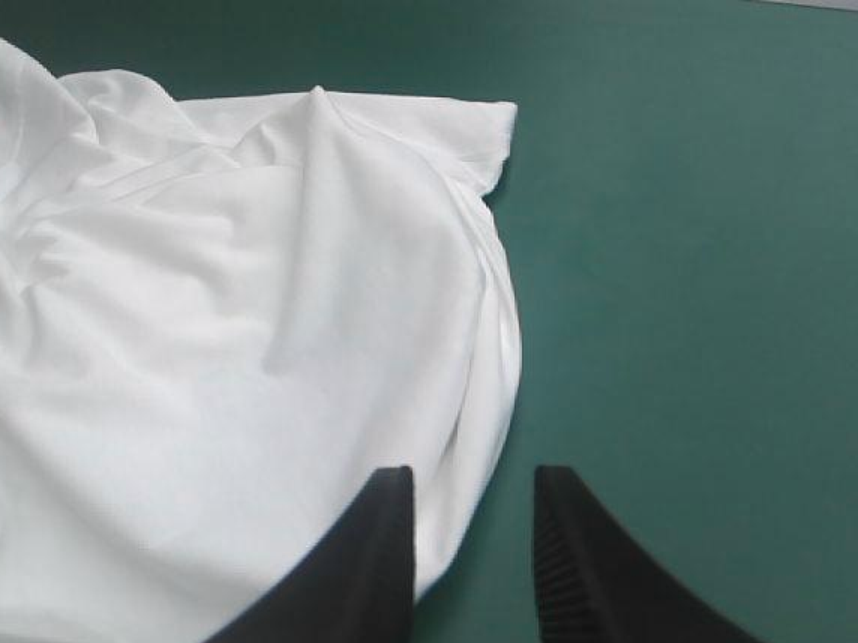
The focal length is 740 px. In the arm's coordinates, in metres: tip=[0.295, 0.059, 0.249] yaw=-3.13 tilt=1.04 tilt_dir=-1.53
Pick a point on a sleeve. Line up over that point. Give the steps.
Sleeve: pixel (462, 126)
Spot straight below the gripper: below the picture
Error right in the picture ~ -0.008 m
Error up in the picture ~ 0.312 m
Picture right, in the arm's axes = (cos(yaw), sin(yaw)) = (cos(-3.13), sin(-3.13)) = (-1.000, -0.012)
Picture up, in the arm's axes = (-sin(yaw), cos(yaw)) = (0.012, -1.000)
Move = error right * picture right + error up * picture up = -0.008 * (-1.000, -0.012) + 0.312 * (0.012, -1.000) = (0.012, -0.312) m
New position = tip + move = (0.295, 0.059) + (0.012, -0.312) = (0.307, -0.253) m
Distance to move = sqrt(0.012**2 + (-0.312)**2) = 0.312 m
Lined up to begin with (within 0.02 m)? 0.312 >= 0.02, so no
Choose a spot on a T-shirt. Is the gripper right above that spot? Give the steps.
T-shirt: pixel (209, 331)
Spot straight below the gripper: below the picture
Error right in the picture ~ -0.126 m
Error up in the picture ~ 0.163 m
Picture right, in the arm's axes = (cos(yaw), sin(yaw)) = (cos(-3.13), sin(-3.13)) = (-1.000, -0.012)
Picture up, in the arm's axes = (-sin(yaw), cos(yaw)) = (0.012, -1.000)
Move = error right * picture right + error up * picture up = -0.126 * (-1.000, -0.012) + 0.163 * (0.012, -1.000) = (0.128, -0.161) m
New position = tip + move = (0.295, 0.059) + (0.128, -0.161) = (0.423, -0.102) m
Distance to move = sqrt(0.128**2 + (-0.161)**2) = 0.206 m
Lined up (within 0.02 m)? 0.206 >= 0.02, so no
